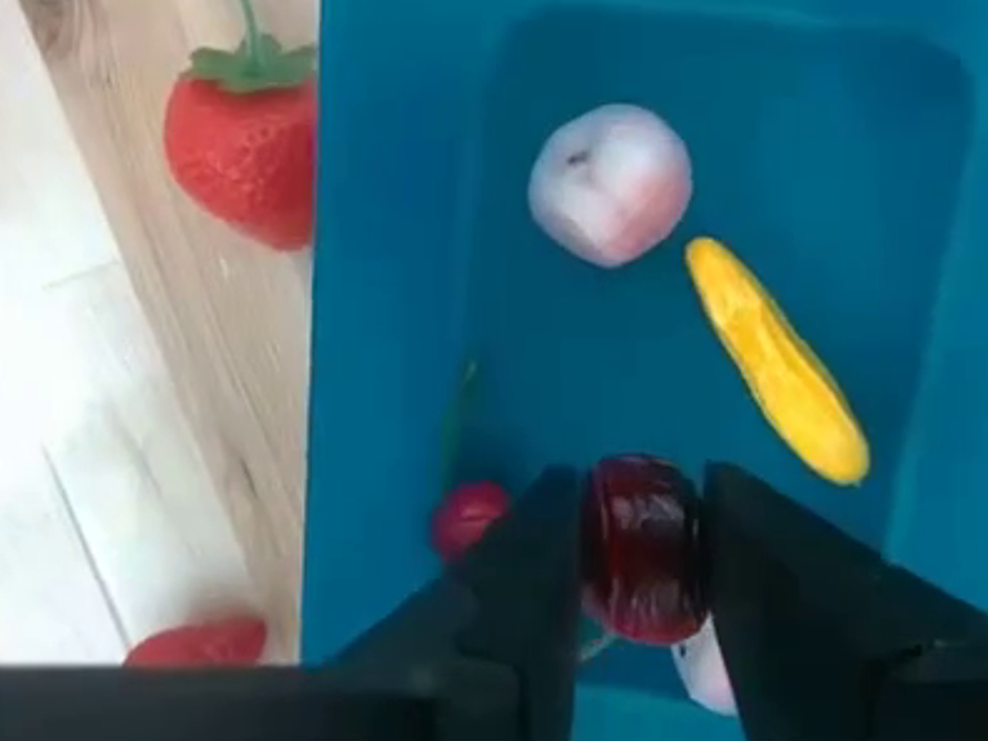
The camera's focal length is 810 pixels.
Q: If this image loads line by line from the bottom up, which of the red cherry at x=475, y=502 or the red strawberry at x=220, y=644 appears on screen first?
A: The red strawberry
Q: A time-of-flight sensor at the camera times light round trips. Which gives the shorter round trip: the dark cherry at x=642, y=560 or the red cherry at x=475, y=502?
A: The dark cherry
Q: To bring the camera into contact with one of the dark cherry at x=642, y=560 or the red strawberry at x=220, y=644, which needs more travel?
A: The red strawberry
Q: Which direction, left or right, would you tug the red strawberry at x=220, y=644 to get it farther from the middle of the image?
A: Left
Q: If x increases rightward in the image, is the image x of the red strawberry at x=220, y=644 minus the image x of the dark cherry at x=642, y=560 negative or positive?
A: Negative
